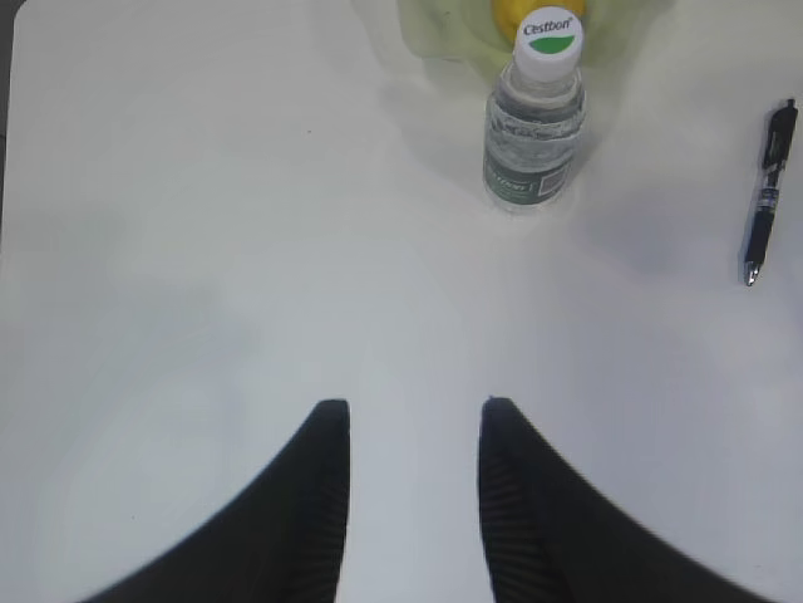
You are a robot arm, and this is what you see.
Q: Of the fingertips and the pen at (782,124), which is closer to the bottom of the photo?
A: The fingertips.
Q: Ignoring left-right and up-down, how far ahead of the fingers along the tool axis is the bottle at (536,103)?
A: 240 mm.
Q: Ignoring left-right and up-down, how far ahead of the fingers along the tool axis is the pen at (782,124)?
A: 355 mm.
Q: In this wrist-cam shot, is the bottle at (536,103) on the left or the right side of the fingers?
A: Right.
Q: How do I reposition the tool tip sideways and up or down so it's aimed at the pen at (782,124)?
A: Right 267 mm; up 18 mm.
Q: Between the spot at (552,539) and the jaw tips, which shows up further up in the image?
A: The jaw tips.
